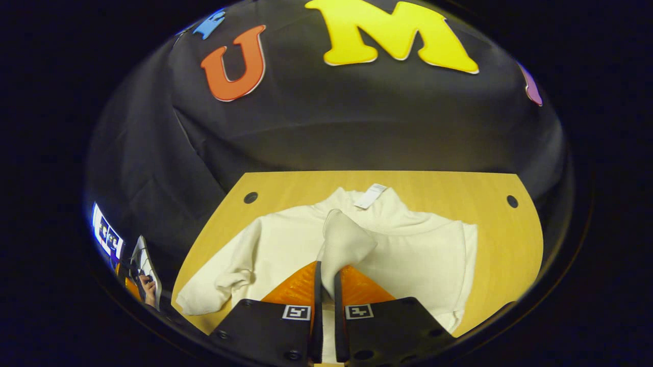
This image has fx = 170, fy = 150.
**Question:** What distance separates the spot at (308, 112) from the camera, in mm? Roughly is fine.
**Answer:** ~393 millimeters

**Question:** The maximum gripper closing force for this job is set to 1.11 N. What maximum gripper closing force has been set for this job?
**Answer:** 1.11 N

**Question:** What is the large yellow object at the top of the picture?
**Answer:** A letter M

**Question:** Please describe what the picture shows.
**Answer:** A gripper with black and orange fingers holds part of a cream garment on a wooden table, in front of a dark curtain decorated with colourful letters.

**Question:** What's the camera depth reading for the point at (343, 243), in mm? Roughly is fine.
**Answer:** ~161 millimeters

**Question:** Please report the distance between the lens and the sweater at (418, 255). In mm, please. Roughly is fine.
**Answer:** ~251 millimeters

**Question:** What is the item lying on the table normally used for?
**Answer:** Being worn as clothing

